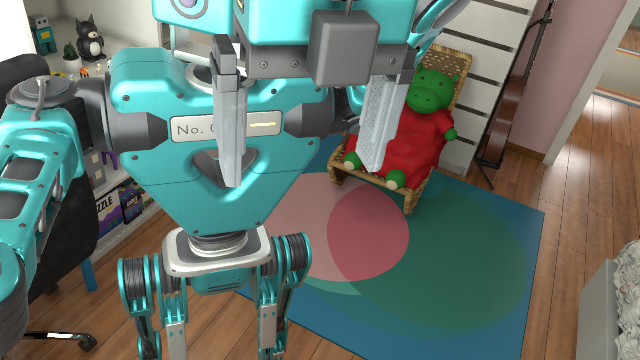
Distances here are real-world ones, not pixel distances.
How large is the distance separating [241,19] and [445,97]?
2.07 metres

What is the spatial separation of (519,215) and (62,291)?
2227 millimetres

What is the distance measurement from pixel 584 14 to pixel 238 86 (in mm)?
2780

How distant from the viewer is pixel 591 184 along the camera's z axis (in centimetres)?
289.5

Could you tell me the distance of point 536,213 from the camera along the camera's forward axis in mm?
2596

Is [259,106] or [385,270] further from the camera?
[385,270]

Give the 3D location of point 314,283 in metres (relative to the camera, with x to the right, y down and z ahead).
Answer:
(-0.024, 0.445, 2.026)

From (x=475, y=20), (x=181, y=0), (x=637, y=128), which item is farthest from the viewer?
(x=637, y=128)

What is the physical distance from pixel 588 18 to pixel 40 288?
2752mm

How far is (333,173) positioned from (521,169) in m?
1.33

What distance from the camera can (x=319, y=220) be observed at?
233.3 cm

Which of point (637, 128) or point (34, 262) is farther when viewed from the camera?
point (637, 128)

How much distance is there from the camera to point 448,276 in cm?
215.5

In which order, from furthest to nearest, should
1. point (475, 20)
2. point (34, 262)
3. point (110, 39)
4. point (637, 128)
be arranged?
point (637, 128) → point (475, 20) → point (110, 39) → point (34, 262)

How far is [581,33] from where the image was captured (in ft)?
8.36

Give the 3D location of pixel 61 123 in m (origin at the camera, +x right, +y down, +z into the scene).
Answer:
(-0.305, -0.067, 0.556)

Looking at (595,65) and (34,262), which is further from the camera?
(595,65)

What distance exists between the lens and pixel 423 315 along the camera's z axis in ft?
6.46

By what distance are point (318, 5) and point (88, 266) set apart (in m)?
1.81

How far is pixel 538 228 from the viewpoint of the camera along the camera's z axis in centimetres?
250.0

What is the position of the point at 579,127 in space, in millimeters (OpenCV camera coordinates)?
(1901, -385, 3453)

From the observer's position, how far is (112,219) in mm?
1990

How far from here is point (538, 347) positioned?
1.92 meters
